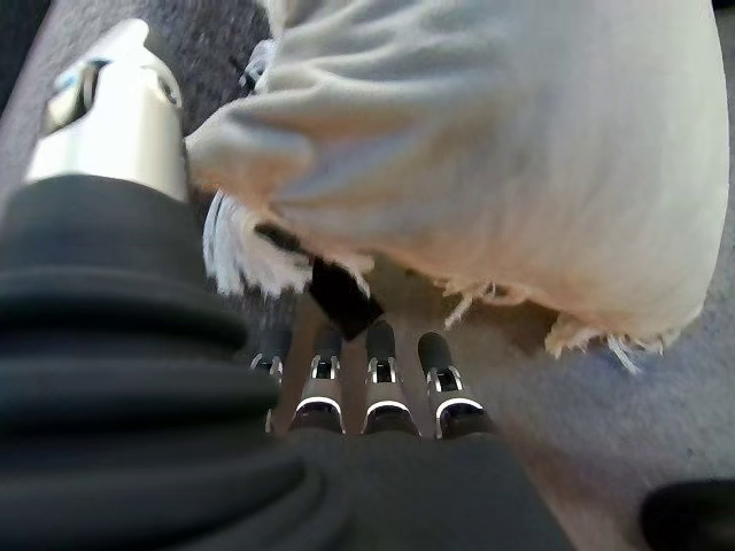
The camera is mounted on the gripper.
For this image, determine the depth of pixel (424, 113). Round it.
~12cm.
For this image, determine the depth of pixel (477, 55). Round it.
~12cm.
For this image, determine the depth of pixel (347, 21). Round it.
~12cm.
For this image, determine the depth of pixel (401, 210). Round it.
~14cm.
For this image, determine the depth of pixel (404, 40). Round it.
~12cm.
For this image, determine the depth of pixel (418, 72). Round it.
~12cm.
